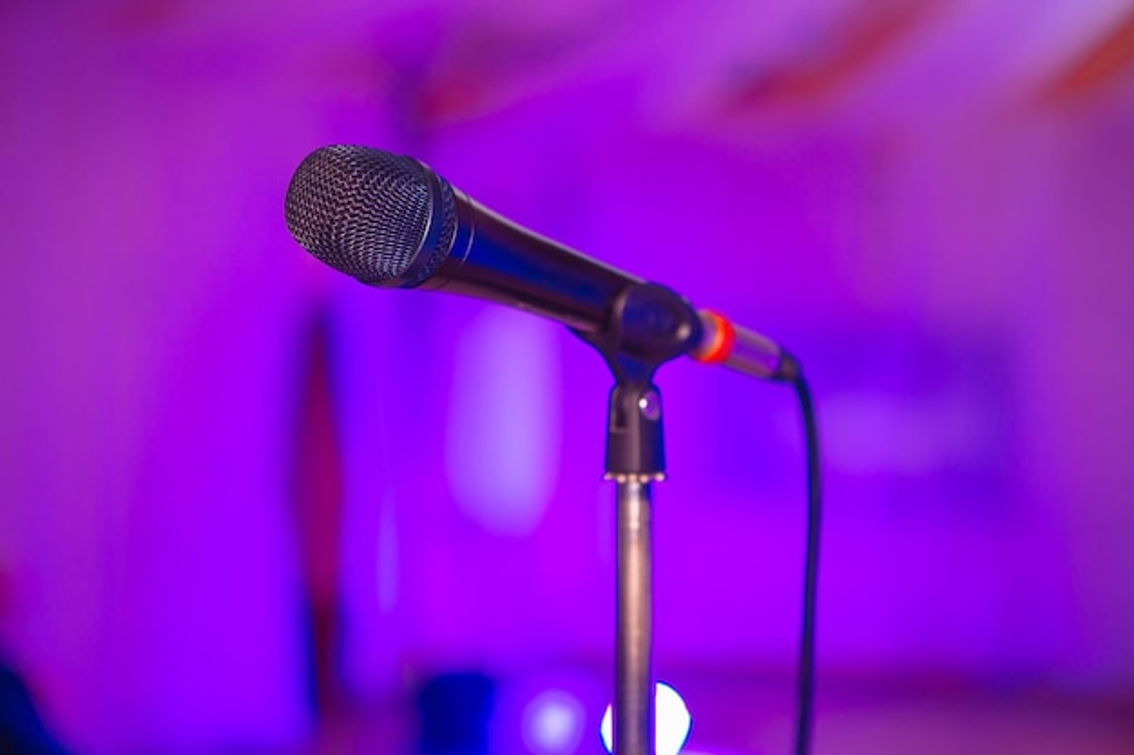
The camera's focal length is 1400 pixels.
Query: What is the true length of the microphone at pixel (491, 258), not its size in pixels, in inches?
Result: 7.8 in.
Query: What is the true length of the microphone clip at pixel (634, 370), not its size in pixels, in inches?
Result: 3.3 in.
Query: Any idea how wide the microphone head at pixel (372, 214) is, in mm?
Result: 45 mm.
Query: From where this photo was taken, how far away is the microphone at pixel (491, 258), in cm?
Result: 52.6 cm.
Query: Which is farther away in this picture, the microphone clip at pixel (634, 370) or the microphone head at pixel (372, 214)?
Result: The microphone clip.
